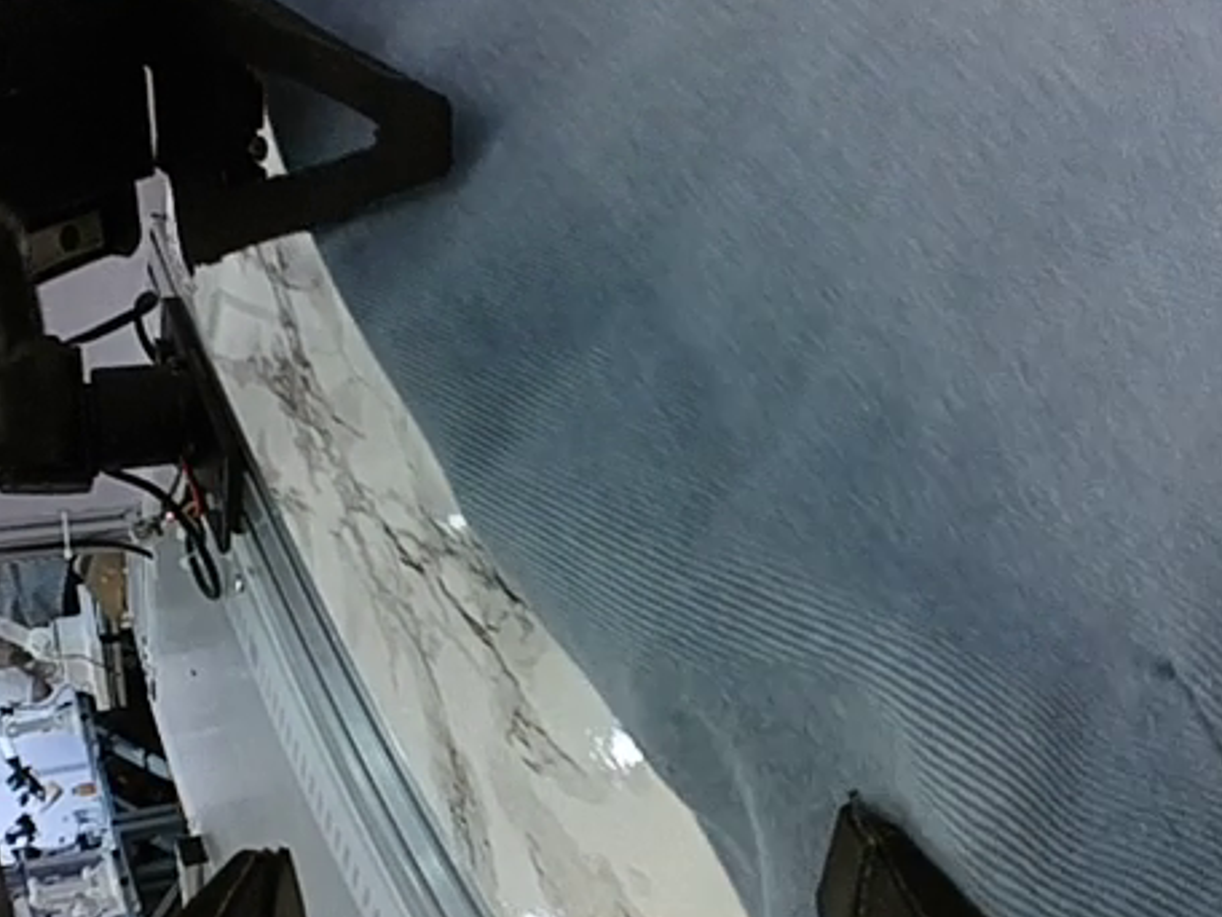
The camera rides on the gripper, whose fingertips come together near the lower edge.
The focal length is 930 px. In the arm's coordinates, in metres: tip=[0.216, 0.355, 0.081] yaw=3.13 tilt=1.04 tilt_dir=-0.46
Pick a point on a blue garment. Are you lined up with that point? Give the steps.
Blue garment: pixel (899, 328)
Spot straight below the gripper: (798, 801)
Offset right in the picture ≈ 0.009 m
Offset up in the picture ≈ 0.063 m
Picture right, in the arm's axes = (cos(yaw), sin(yaw)) = (cos(3.13), sin(3.13)) = (-1.000, 0.012)
Picture up, in the arm's axes = (-sin(yaw), cos(yaw)) = (-0.012, -1.000)
Move = offset right × picture right + offset up × picture up = 0.009 × (-1.000, 0.012) + 0.063 × (-0.012, -1.000) = (-0.010, -0.063) m
Target = tip + move = (0.216, 0.355) + (-0.010, -0.063) = (0.206, 0.292) m
Length of the move = √((-0.010)² + (-0.063)²) = 0.064 m
Lined up (within 0.02 m)? 0.064 ≥ 0.02, so no
